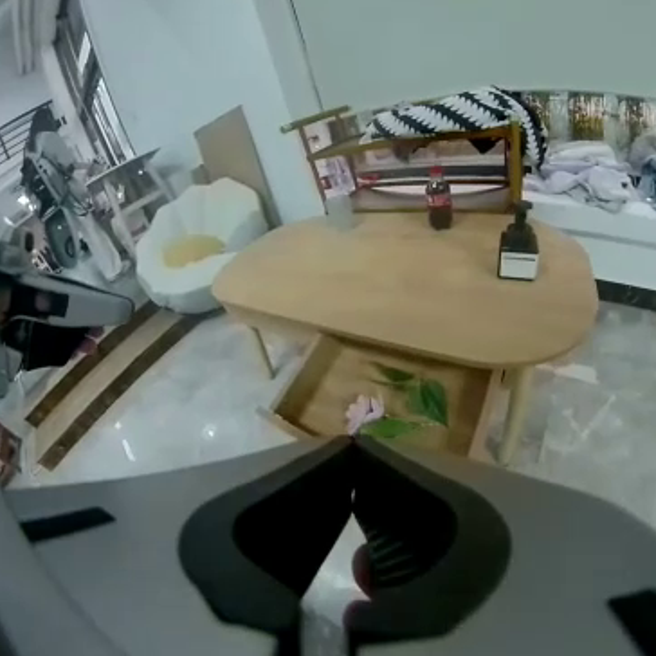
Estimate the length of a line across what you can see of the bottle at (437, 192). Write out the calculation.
True size ≈ 15.0 cm
Edges: (434, 166), (442, 227)
Apparent size = √((442 − 434)² + (227 − 166)²) = 62 px
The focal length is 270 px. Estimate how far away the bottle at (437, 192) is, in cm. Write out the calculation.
Depth = focal length × true size / apparent size = 270 × 15.0 / 62 = 65.3 cm
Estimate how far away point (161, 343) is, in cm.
132.9
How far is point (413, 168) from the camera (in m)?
1.184
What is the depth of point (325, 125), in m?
1.286
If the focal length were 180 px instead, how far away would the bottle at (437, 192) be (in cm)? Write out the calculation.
Depth = focal length × true size / apparent size = 180 × 15.0 / 62 = 43.5 cm
